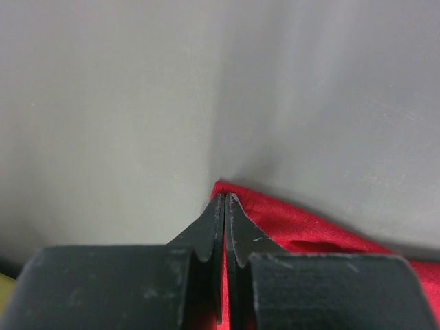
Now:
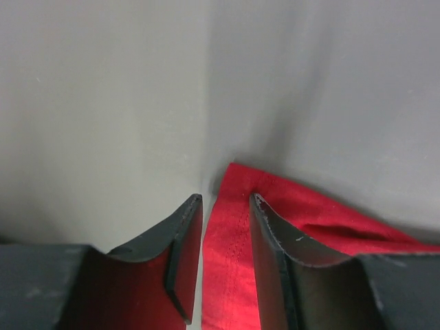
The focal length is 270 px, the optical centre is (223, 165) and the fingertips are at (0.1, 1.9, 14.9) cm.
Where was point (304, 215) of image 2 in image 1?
[289, 231]
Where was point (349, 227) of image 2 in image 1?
[333, 243]
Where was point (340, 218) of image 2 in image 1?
[323, 234]
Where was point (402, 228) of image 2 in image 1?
[385, 244]
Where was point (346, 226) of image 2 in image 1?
[330, 242]
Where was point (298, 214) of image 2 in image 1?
[283, 230]
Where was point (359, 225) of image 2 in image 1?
[342, 240]
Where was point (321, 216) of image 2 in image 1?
[305, 231]
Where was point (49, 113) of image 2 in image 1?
[44, 136]
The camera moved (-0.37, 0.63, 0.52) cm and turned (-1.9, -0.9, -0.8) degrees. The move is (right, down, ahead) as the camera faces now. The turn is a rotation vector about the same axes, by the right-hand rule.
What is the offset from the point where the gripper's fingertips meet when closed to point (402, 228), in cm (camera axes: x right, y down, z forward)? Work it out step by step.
Same point in image 1: (385, 244)
Lens distortion: small
Without the rotation = (385, 244) rotated by (1.9, 0.9, 0.8) degrees = (388, 237)
Disparity in x = 388 − 402 = -14 px
Pixels from centre = 388 − 223 = 165 px
Depth = (focal length × move right − pixels from centre × move ahead) / disparity = (270 × (-0.37) − 165 × 0.52) / (-14) = (-99.9 − 85.8) / (-14) = -185.7 / (-14) = 13.3 cm
Right of the camera ≈ 9.0 cm
Down from the camera ≈ 3.2 cm
From the fingertips = (right, down, depth) − fingertips = (9.0, 3.2, 13.3) − (0.1, 1.9, 14.9) = (8.9, 1.3, -1.6) cm
Is that point where the fingertips would close? no
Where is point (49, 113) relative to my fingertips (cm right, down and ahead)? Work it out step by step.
Same point in image 1: (44, 136)
Lens distortion: small
Without the rotation = (44, 136) rotated by (1.9, 0.9, 0.8) degrees = (50, 125)
Disparity in y = 125 − 113 = 12 px
Pixels from centre = 125 − 165 = -40 px
Depth = (focal length × move down − pixels from centre × move ahead) / disparity = (270 × 0.63 − (-40) × 0.52) / 12 = (170.1 − (-20.8)) / 12 = 190.9 / 12 = 15.9 cm
Right of the camera ≈ -10.4 cm
Down from the camera ≈ -3.1 cm
From the fingertips = (right, down, depth) − fingertips = (-10.4, -3.1, 15.9) − (0.1, 1.9, 14.9) = (-10.5, -5.0, 1.0) cm
Is that point where the fingertips would close? no
